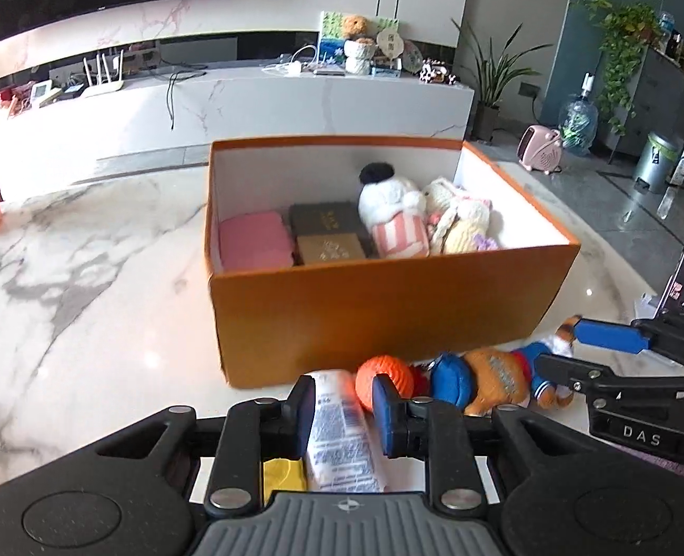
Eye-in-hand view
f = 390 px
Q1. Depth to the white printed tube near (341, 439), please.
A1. 0.25 m

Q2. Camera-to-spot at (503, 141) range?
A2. 2.11 m

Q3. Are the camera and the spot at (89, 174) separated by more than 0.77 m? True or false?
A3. True

